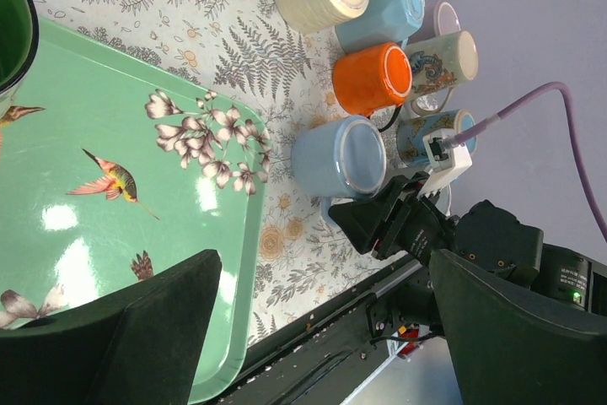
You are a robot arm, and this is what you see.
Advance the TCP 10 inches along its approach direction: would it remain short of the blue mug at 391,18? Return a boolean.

true

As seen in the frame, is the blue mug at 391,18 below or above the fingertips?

above

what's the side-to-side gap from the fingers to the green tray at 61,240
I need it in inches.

8.4 inches left

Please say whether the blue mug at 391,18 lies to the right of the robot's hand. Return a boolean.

true

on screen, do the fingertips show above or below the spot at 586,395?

above

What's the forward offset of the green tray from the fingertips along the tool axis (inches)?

3.1 inches

